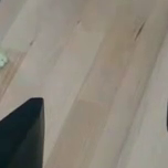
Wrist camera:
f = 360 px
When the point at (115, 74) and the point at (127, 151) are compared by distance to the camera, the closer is the point at (127, 151).
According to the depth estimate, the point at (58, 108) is 44.9 centimetres from the camera.
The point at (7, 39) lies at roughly 52.0 centimetres from the camera.
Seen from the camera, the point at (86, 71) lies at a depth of 46.9 centimetres.
